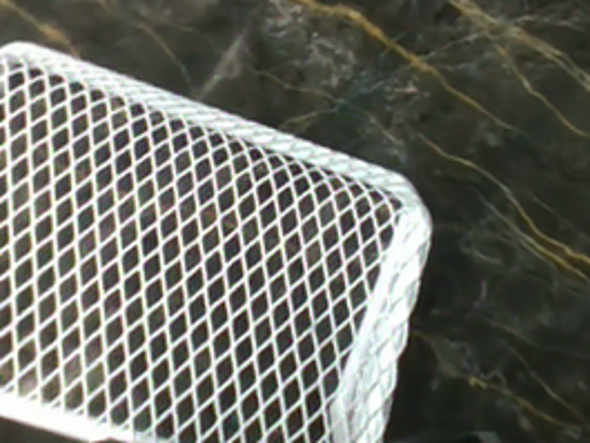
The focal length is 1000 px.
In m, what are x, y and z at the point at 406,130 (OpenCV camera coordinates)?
(0.028, -0.023, 0.253)

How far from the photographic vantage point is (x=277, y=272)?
0.255 m

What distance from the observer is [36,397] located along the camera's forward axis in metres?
0.256

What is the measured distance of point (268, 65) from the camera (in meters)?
0.250

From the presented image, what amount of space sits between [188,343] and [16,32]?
8.9 cm

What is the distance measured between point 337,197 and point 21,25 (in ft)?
0.294

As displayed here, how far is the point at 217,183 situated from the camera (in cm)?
25.3

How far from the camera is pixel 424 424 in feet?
0.875

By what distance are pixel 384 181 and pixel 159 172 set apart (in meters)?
0.057

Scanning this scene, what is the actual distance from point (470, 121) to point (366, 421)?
3.20 inches

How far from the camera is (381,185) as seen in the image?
0.253m

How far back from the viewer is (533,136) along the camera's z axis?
0.833 feet

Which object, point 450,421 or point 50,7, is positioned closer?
point 50,7

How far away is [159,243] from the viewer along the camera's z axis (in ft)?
0.829

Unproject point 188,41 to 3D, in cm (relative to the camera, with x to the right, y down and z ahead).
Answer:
(-2.7, -4.5, 24.8)

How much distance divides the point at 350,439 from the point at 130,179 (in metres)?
0.088

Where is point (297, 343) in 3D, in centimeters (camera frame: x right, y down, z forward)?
(0.1, 3.1, 25.9)

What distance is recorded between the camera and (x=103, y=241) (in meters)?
0.252
